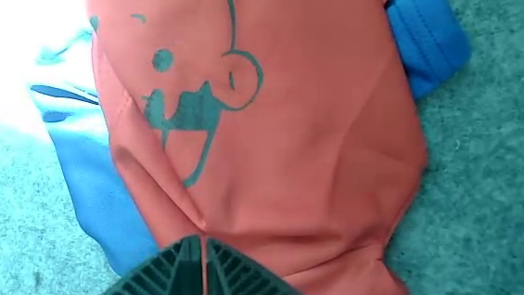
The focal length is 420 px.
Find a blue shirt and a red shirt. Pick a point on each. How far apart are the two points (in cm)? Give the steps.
Blue shirt: pixel (102, 206), depth: about 21.2 cm
Red shirt: pixel (301, 121), depth: about 19.3 cm
Offset in the image plane: about 10.5 cm
Depth offset = 21.2 - 19.3 = 1.9 cm
Distance = sqrt(offset in the image plane^2 + depth offset^2) = sqrt(10.5^2 + 1.9^2) = 10.7 cm
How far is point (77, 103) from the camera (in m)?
0.217
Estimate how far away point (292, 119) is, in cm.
19.3
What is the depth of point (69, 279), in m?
0.246
